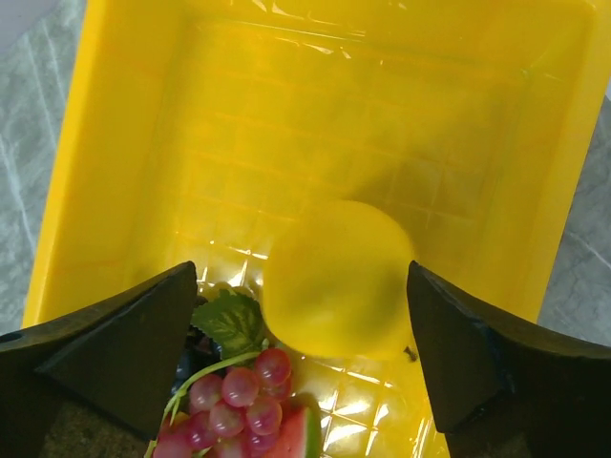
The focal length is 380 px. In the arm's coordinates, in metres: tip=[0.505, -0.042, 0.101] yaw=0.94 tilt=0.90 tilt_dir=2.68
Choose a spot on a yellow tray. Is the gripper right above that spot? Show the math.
Yellow tray: at (124, 143)
Where the gripper would land: (306, 271)
Offset right in the image ≈ -0.120 m
Offset up in the image ≈ 0.069 m
Image right, in the arm's axes = (cos(yaw), sin(yaw)) = (cos(0.94), sin(0.94)) = (0.590, 0.808)
Image up, in the arm's axes = (-sin(yaw), cos(yaw)) = (-0.808, 0.590)
Move = offset right × image right + offset up × image up = -0.120 × (0.590, 0.808) + 0.069 × (-0.808, 0.590) = (-0.127, -0.056) m
New position = tip + move = (0.505, -0.042) + (-0.127, -0.056) = (0.378, -0.098) m
Length of the move = √((-0.127)² + (-0.056)²) = 0.139 m
Lined up (within 0.02 m)? 0.139 ≥ 0.02, so no
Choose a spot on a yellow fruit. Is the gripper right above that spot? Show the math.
Yellow fruit: at (334, 281)
Where the gripper would land: (306, 271)
Offset right in the image ≈ 0.012 m
Offset up in the image ≈ -0.003 m
Image right, in the arm's axes = (cos(yaw), sin(yaw)) = (cos(0.94), sin(0.94)) = (0.590, 0.808)
Image up, in the arm's axes = (-sin(yaw), cos(yaw)) = (-0.808, 0.590)
Move = offset right × image right + offset up × image up = 0.012 × (0.590, 0.808) + (-0.003) × (-0.808, 0.590) = (0.010, 0.008) m
New position = tip + move = (0.505, -0.042) + (0.010, 0.008) = (0.515, -0.034) m
Length of the move = √(0.010² + 0.008²) = 0.013 m
Lined up (within 0.02 m)? 0.013 < 0.02, so yes
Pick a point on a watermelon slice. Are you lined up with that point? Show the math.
Watermelon slice: at (299, 434)
Where the gripper would land: (306, 271)
Offset right in the image ≈ -0.017 m
Offset up in the image ≈ -0.102 m
Image right, in the arm's axes = (cos(yaw), sin(yaw)) = (cos(0.94), sin(0.94)) = (0.590, 0.808)
Image up, in the arm's axes = (-sin(yaw), cos(yaw)) = (-0.808, 0.590)
Move = offset right × image right + offset up × image up = -0.017 × (0.590, 0.808) + (-0.102) × (-0.808, 0.590) = (0.072, -0.074) m
New position = tip + move = (0.505, -0.042) + (0.072, -0.074) = (0.577, -0.116) m
Length of the move = √(0.072² + (-0.074)²) = 0.103 m
Lined up (within 0.02 m)? 0.103 ≥ 0.02, so no
